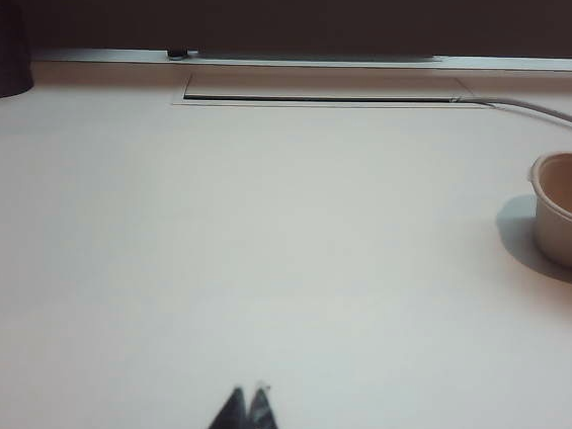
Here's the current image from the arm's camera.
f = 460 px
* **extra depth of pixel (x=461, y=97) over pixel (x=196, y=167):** 6.5 inches
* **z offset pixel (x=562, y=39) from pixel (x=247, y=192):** 10.1 inches
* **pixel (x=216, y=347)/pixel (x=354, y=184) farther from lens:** pixel (x=354, y=184)
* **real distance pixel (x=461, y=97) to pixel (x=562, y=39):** 7.9 inches
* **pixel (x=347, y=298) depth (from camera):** 11.4 inches
